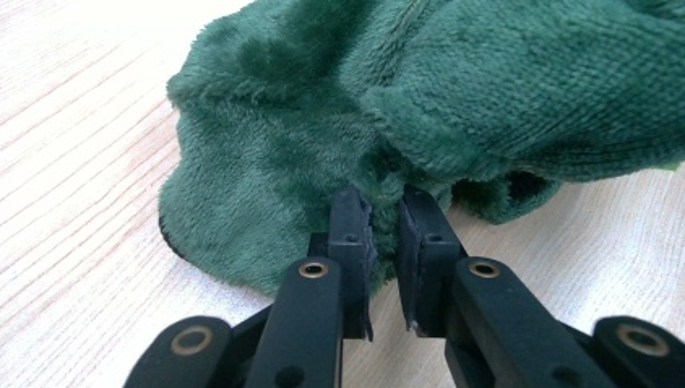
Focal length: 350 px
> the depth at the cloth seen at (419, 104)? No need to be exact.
roughly 8 cm
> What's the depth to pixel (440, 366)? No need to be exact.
roughly 12 cm
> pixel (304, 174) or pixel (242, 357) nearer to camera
pixel (242, 357)
